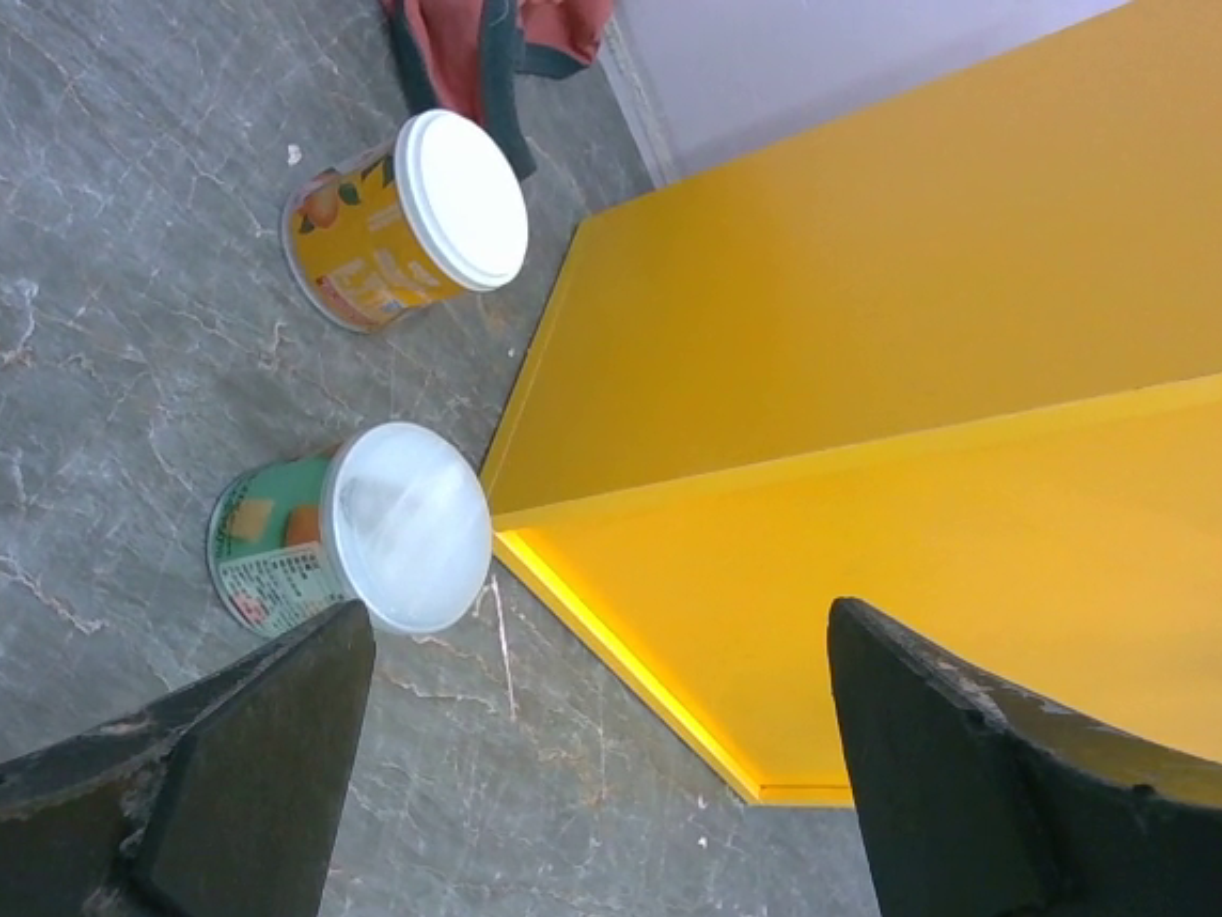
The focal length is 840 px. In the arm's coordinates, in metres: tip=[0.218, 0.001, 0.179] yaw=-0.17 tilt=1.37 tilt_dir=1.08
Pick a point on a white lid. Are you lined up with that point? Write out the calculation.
White lid: at (456, 180)
Where the gripper would land if lowered straight down: (83, 682)
Offset right in the image ≈ 0.061 m
Offset up in the image ≈ 0.182 m
Image right, in the arm's axes = (cos(yaw), sin(yaw)) = (cos(-0.17), sin(-0.17)) = (0.986, -0.169)
Image up, in the arm's axes = (-sin(yaw), cos(yaw)) = (0.169, 0.986)
Move = offset right × image right + offset up × image up = 0.061 × (0.986, -0.169) + 0.182 × (0.169, 0.986) = (0.091, 0.169) m
Goal = tip + move = (0.218, 0.001) + (0.091, 0.169) = (0.309, 0.170) m
Length of the move = √(0.091² + 0.169²) = 0.192 m
Lined up (within 0.02 m)? 0.192 ≥ 0.02, so no
